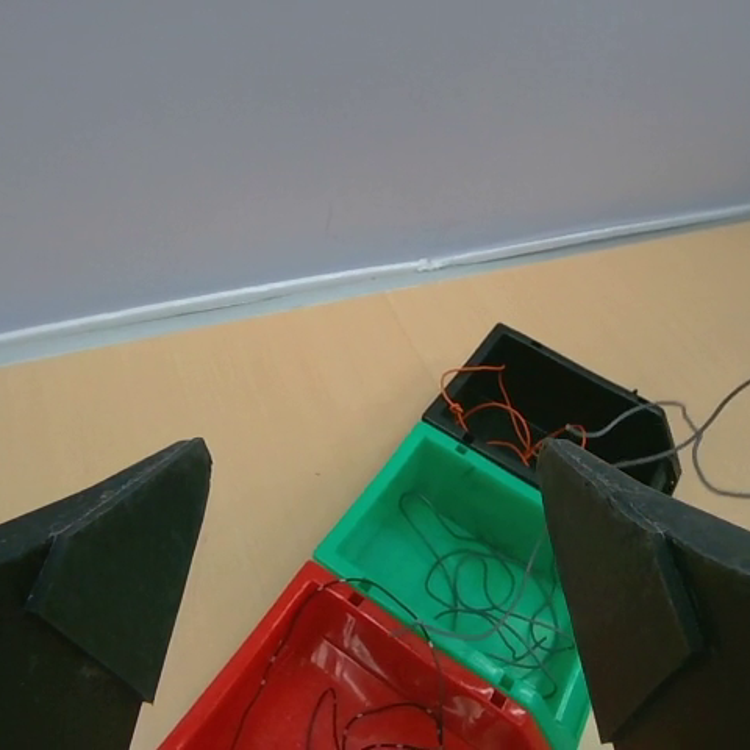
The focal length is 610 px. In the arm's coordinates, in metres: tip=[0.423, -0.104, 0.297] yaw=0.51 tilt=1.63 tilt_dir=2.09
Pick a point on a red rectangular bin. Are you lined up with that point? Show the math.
Red rectangular bin: pixel (324, 649)
Going straight down, the gripper lands at: (329, 728)
Gap right in the image ~ -0.007 m
Gap up in the image ~ 0.041 m
Image right, in the arm's axes = (cos(yaw), sin(yaw)) = (cos(0.51), sin(0.51)) = (0.873, 0.488)
Image up, in the arm's axes = (-sin(yaw), cos(yaw)) = (-0.488, 0.873)
Move = gap right * image right + gap up * image up = -0.007 * (0.873, 0.488) + 0.041 * (-0.488, 0.873) = (-0.026, 0.032) m
New position = tip + move = (0.423, -0.104) + (-0.026, 0.032) = (0.397, -0.072) m
Length of the move = sqrt((-0.026)**2 + 0.032**2) = 0.041 m
Lined up (within 0.02 m)? 0.041 >= 0.02, so no
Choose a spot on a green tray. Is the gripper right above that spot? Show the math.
Green tray: pixel (439, 496)
Going straight down, the gripper lands at: (329, 728)
Gap right in the image ~ 0.067 m
Gap up in the image ~ 0.142 m
Image right, in the arm's axes = (cos(yaw), sin(yaw)) = (cos(0.51), sin(0.51)) = (0.873, 0.488)
Image up, in the arm's axes = (-sin(yaw), cos(yaw)) = (-0.488, 0.873)
Move = gap right * image right + gap up * image up = 0.067 * (0.873, 0.488) + 0.142 * (-0.488, 0.873) = (-0.011, 0.157) m
New position = tip + move = (0.423, -0.104) + (-0.011, 0.157) = (0.412, 0.053) m
Length of the move = sqrt((-0.011)**2 + 0.157**2) = 0.157 m
Lined up (within 0.02 m)? 0.157 >= 0.02, so no
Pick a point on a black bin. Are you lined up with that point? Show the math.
Black bin: pixel (557, 394)
Going straight down, the gripper lands at: (329, 728)
Gap right in the image ~ 0.160 m
Gap up in the image ~ 0.226 m
Image right, in the arm's axes = (cos(yaw), sin(yaw)) = (cos(0.51), sin(0.51)) = (0.873, 0.488)
Image up, in the arm's axes = (-sin(yaw), cos(yaw)) = (-0.488, 0.873)
Move = gap right * image right + gap up * image up = 0.160 * (0.873, 0.488) + 0.226 * (-0.488, 0.873) = (0.029, 0.275) m
New position = tip + move = (0.423, -0.104) + (0.029, 0.275) = (0.452, 0.171) m
Length of the move = sqrt(0.029**2 + 0.275**2) = 0.277 m
Lined up (within 0.02 m)? 0.277 >= 0.02, so no
